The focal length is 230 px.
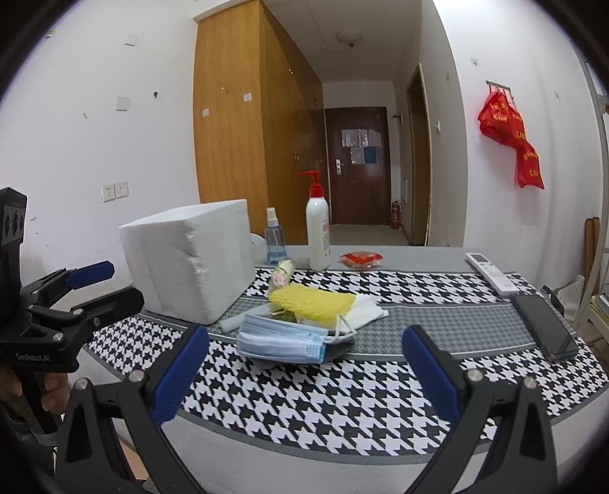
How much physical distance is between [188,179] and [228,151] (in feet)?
1.19

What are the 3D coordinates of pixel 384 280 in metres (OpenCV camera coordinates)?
(0.148, 0.041, 0.413)

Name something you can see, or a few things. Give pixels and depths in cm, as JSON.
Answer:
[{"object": "yellow sponge", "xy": [310, 301], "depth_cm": 32.4}, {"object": "white foam box", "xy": [190, 262], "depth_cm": 27.9}]

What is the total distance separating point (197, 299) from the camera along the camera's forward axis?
0.30m

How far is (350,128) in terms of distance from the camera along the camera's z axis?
11.105 feet

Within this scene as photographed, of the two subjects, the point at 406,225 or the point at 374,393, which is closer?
the point at 374,393

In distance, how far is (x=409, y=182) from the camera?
108.35 inches

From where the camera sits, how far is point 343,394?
198 millimetres

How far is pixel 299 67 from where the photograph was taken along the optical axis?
197.4 cm

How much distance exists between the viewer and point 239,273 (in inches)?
15.44

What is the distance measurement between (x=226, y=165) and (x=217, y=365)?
5.100 ft

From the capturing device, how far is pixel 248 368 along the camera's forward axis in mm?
239

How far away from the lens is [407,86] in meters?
2.03

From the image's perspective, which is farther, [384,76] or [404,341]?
[384,76]

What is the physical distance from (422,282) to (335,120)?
3831mm

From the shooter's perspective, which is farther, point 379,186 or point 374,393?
point 379,186

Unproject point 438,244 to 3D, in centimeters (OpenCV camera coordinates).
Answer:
(109.2, -10.9, 167.6)

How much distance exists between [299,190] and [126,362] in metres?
2.14
